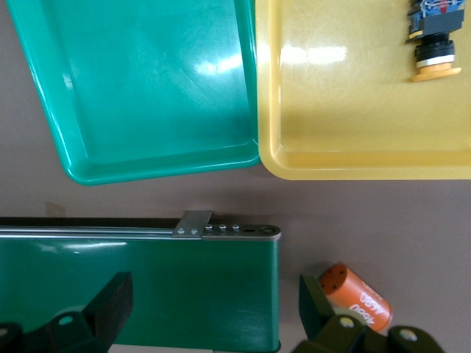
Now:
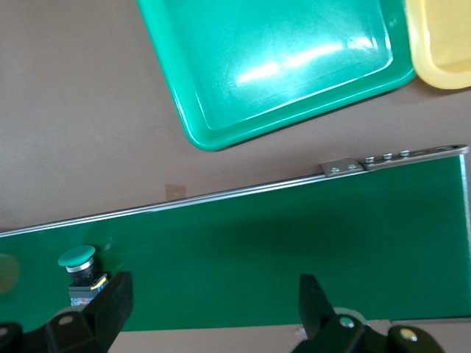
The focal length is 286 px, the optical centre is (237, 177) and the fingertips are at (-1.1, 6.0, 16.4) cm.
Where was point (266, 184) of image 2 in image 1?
[124, 228]
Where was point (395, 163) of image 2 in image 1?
[224, 238]
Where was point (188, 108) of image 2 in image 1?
[68, 141]
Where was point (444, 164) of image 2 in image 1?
[260, 246]
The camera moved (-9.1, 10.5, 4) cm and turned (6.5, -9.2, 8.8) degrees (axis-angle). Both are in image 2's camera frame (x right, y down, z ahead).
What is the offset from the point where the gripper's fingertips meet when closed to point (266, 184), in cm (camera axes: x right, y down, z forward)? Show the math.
In image 1: (124, 228)
Lens distortion: small
Corrected for the turn = (124, 228) rotated by (-6.5, 9.2, -8.8) degrees = (183, 272)
Shift in y = 272 - 184 = 88 px
Pixels from centre = 272 - 177 = 95 px
Depth = (focal length × move down - pixels from centre × move ahead) / shift = (286 × 10.5 - 95 × 4) / 88 = (3003 - 380) / 88 = 2623 / 88 = 29.8 cm
Right of the camera = (x - centre x) × depth / focal length = (266 - 237) × 29.8 / 286 = 3.0 cm
Down from the camera = (y - centre y) × depth / focal length = (184 - 177) × 29.8 / 286 = 0.7 cm
From the fingertips = (right, down, depth) - fingertips = (3.0, 0.7, 29.8) - (-1.1, 6.0, 16.4) = (4.1, -5.3, 13.4) cm
Between the fingers? no
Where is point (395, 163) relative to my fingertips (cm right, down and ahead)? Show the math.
In image 1: (224, 238)
Lens distortion: small
Corrected for the turn = (224, 238) rotated by (-6.5, 9.2, -8.8) degrees = (283, 271)
Shift in x = 283 - 395 = -112 px
Pixels from centre = 283 - 237 = 46 px
Depth = (focal length × move right - pixels from centre × move ahead) / shift = (286 × (-9.1) - 46 × 4) / (-112) = (-2602.6 - 184) / (-112) = -2786.6 / (-112) = 24.9 cm
Right of the camera ≈ 14.0 cm
Down from the camera ≈ -1.2 cm
From the fingertips = (right, down, depth) - fingertips = (14.0, -1.2, 24.9) - (-1.1, 6.0, 16.4) = (15.1, -7.2, 8.5) cm
Between the fingers? no
